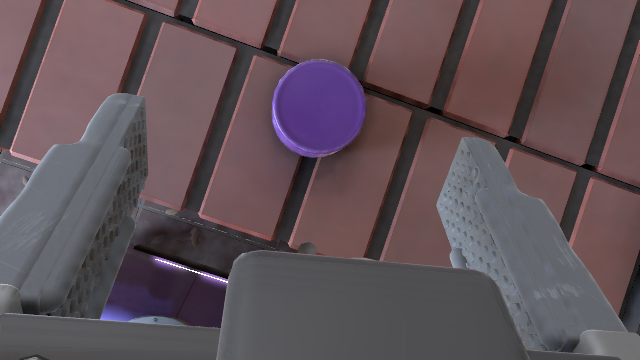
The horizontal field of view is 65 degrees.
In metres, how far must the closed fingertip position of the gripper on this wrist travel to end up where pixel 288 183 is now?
0.179

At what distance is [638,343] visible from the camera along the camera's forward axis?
9.5 cm

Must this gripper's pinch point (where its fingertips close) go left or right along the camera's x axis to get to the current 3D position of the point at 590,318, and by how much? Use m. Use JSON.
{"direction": "right", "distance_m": 0.059}

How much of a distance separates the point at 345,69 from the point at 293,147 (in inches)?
2.21

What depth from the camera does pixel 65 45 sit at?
0.323m

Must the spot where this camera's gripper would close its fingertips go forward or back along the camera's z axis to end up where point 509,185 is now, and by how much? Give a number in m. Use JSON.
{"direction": "back", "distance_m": 0.022}

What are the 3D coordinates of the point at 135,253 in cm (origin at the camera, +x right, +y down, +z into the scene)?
(-36.8, 14.6, 100.1)

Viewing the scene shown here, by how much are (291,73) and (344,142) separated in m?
0.051

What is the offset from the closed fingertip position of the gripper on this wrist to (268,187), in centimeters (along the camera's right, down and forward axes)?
(-2.9, 1.3, 17.7)

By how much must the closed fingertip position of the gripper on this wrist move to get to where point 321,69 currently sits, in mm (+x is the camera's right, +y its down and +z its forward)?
(6, -58, 140)

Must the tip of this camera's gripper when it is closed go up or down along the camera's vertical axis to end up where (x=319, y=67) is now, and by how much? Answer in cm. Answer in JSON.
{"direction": "up", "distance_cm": 5.9}

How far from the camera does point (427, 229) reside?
345 mm

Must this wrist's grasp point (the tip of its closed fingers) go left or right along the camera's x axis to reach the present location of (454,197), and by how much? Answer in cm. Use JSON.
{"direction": "right", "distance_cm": 4.7}

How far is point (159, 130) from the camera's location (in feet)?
1.078

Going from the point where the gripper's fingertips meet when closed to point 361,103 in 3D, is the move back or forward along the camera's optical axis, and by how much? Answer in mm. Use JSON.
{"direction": "forward", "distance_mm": 142}

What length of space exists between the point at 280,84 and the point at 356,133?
5.4 cm

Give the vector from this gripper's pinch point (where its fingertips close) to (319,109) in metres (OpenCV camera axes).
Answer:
(0.005, -0.034, 0.140)

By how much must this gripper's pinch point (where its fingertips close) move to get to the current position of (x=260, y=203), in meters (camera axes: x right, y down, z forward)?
(-0.034, 0.024, 0.177)

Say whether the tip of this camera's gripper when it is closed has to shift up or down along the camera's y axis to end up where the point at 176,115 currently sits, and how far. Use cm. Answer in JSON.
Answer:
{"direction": "up", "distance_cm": 3.4}

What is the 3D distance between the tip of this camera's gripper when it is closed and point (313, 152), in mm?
141
